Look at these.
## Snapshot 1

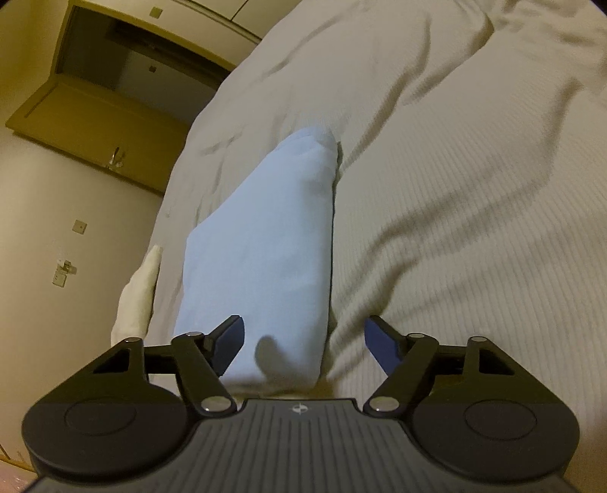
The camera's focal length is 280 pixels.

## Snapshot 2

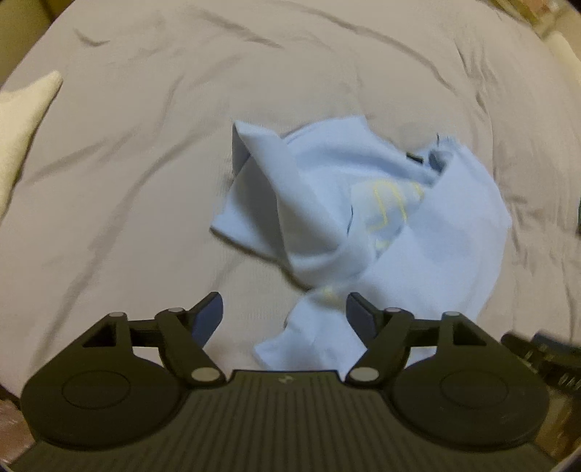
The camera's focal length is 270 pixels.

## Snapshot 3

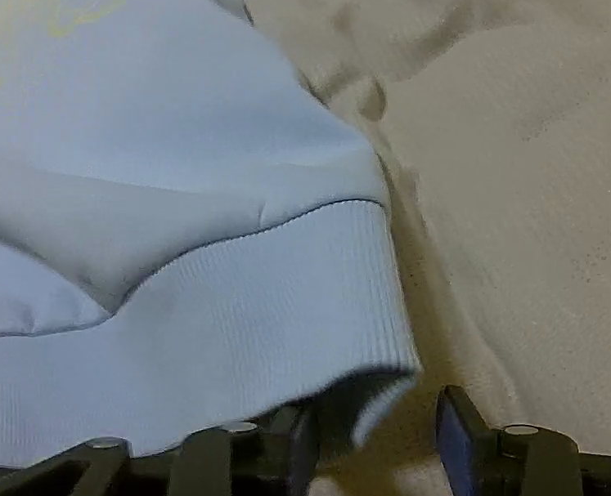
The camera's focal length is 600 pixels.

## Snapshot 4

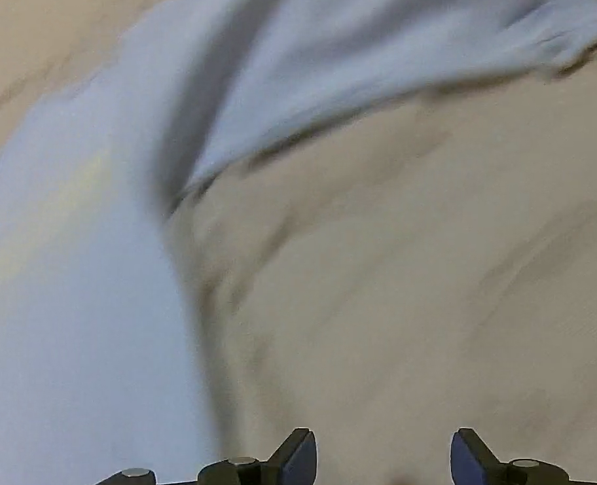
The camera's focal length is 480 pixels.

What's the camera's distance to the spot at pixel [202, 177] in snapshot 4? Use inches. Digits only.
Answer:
15.2
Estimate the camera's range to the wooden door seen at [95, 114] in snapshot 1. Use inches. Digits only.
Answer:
62.9
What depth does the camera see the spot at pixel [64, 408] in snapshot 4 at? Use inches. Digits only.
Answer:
12.7
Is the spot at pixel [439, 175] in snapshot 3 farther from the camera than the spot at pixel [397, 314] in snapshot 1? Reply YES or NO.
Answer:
YES
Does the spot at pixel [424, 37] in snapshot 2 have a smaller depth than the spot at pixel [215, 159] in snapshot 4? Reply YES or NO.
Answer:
NO
